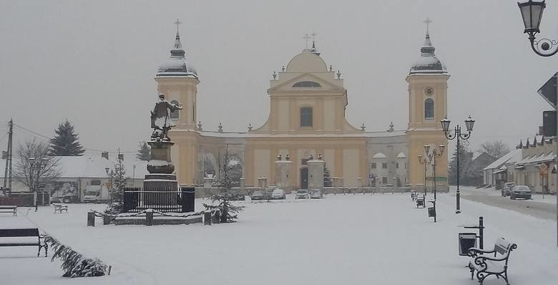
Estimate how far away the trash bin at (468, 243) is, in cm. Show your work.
Opposite edges: (467, 232), (467, 255)
True span ≈ 38.5 cm
Span in pixels = 255 − 232 = 23 px
Focal length ≈ 740 px
Depth = focal length × true span ÷ span in pixels = 740 × 38.5 ÷ 23 = 1238.7 cm
